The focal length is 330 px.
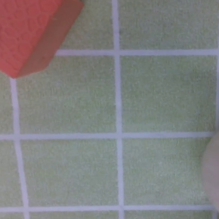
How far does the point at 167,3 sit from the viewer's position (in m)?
0.15

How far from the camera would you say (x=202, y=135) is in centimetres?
15.6

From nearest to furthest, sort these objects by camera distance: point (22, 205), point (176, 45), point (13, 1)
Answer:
point (13, 1) < point (176, 45) < point (22, 205)

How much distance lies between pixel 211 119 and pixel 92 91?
0.06m

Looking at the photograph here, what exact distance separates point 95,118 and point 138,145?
0.02 m

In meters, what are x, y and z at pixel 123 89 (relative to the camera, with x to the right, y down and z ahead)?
(0.007, -0.009, 0.156)

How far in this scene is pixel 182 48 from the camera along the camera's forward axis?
15.0 centimetres

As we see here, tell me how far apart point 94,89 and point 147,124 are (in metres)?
0.03

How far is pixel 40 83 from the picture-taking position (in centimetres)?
15.9

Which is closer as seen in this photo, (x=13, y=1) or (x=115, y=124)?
(x=13, y=1)

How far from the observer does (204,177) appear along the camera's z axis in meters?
0.14

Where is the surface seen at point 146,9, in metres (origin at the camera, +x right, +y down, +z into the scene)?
(0.016, -0.044, 0.148)

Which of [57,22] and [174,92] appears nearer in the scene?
[57,22]

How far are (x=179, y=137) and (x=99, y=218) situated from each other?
0.190ft

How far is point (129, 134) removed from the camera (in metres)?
0.16

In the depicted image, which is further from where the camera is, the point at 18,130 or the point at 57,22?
the point at 18,130

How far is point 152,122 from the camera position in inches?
6.20

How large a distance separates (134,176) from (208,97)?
0.05 m

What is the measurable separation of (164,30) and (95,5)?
1.26 inches

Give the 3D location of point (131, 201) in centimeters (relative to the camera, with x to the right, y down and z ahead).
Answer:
(1.1, 4.6, 16.6)

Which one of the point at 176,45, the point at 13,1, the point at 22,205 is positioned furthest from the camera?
the point at 22,205

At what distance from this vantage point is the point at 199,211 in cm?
16.4

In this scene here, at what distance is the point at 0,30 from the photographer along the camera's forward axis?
12.0cm
